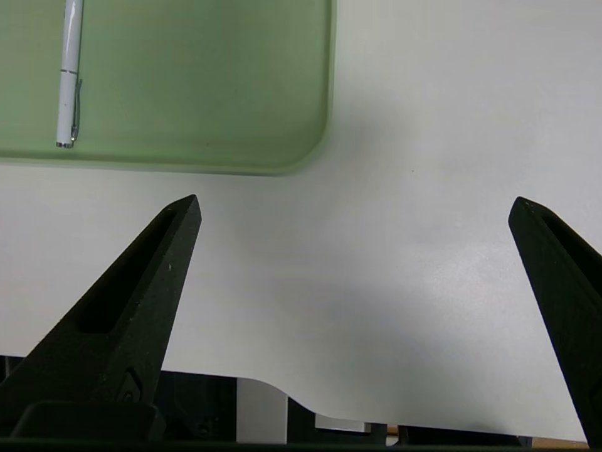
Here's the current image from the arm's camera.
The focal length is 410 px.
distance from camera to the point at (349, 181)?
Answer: 26.0 cm
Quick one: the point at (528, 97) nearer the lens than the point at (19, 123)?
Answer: yes
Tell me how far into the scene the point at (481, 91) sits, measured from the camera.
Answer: 24.5 cm
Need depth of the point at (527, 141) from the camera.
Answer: 24.4 cm
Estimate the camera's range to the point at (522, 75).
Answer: 24.1 cm
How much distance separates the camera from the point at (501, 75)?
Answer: 24.3 cm
